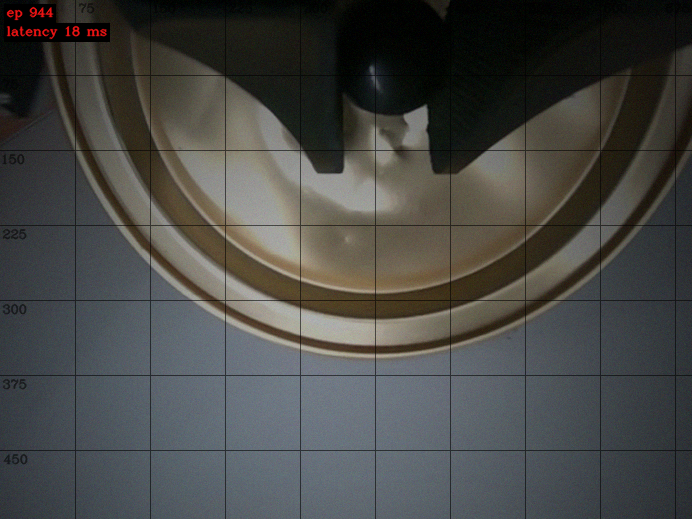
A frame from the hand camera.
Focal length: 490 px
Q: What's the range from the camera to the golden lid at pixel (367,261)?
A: Roughly 15.0 cm from the viewpoint.
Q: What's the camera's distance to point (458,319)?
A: I'd say 14.7 cm.
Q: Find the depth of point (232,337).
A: Estimated at 28.4 cm.
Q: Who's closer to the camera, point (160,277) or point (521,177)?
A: Point (521,177) is closer.
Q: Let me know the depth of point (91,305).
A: Its depth is about 36.2 cm.
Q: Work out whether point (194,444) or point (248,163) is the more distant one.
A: Point (194,444) is more distant.
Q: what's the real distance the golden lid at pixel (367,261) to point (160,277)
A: 23.5 cm
